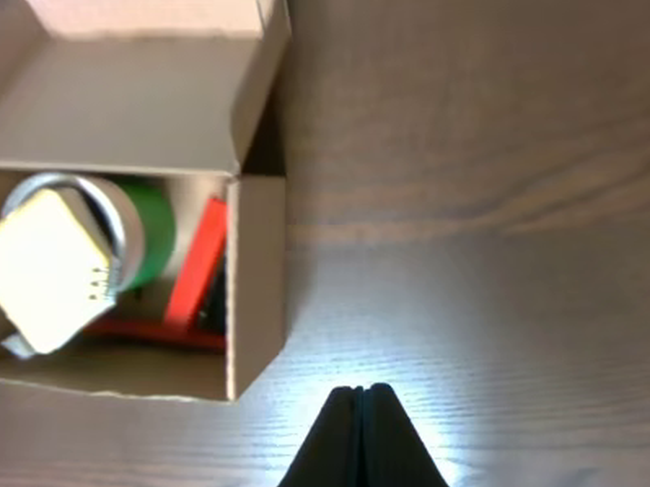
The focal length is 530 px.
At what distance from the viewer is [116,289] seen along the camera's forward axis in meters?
0.353

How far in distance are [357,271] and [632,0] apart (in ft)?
0.882

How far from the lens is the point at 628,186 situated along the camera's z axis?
35.1 centimetres

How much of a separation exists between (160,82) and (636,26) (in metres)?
0.327

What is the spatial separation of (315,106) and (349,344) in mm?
182

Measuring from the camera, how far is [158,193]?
0.418 metres

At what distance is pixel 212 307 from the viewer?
16.27 inches

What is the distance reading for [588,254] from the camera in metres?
0.362

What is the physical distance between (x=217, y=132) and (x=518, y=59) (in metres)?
0.213

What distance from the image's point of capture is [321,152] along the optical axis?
397 millimetres

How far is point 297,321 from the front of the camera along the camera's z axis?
416 mm

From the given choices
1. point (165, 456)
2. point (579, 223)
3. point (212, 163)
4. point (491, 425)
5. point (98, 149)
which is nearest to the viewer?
point (212, 163)

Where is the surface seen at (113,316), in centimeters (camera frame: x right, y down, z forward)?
(-17.0, 5.9, 44.2)

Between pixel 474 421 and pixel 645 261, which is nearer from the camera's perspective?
pixel 645 261

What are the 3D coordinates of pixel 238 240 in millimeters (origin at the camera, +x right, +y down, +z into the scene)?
(-50, -2, 313)

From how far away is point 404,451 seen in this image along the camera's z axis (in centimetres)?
6.7

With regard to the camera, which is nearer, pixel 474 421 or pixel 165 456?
pixel 474 421

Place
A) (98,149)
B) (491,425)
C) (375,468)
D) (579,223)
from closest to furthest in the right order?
(375,468)
(98,149)
(579,223)
(491,425)

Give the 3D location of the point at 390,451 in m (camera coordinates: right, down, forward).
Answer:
(0.008, 0.026, 0.067)

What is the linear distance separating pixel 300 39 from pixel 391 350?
0.798 feet

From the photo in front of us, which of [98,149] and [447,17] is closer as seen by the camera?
[98,149]

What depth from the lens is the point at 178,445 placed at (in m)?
0.451

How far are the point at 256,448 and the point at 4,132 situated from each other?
0.966 ft
